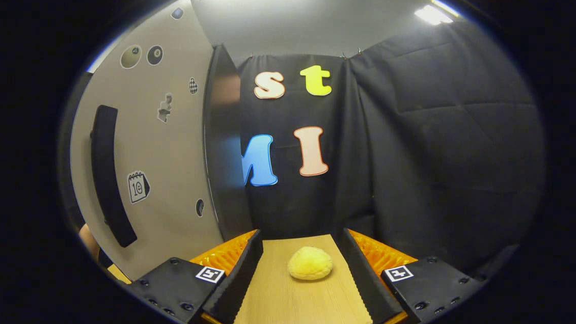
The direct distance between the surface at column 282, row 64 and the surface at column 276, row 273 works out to 125.0 centimeters.
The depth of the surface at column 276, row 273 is 44.1 centimeters.
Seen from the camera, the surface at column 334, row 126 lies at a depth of 88.0 centimeters.
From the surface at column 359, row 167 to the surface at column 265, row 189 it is 53.9 centimeters.
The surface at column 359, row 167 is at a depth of 84.2 centimeters.
